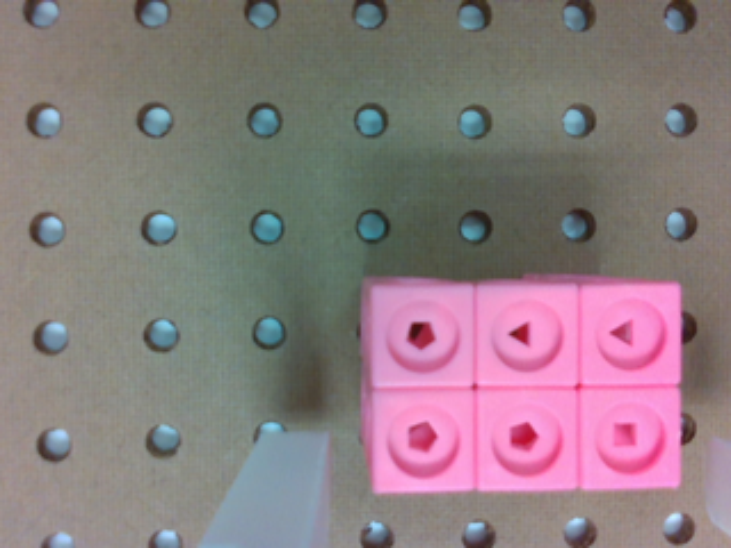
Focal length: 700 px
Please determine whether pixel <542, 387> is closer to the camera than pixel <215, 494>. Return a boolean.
true
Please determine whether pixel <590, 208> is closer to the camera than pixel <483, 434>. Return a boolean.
false
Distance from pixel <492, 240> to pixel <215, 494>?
about 9.1 centimetres
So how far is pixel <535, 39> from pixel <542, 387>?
about 8.7 centimetres
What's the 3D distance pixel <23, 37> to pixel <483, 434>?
about 13.5 centimetres
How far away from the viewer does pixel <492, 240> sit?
about 17.0 centimetres
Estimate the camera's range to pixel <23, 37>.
about 16.3 centimetres
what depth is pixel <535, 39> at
about 16.9 centimetres
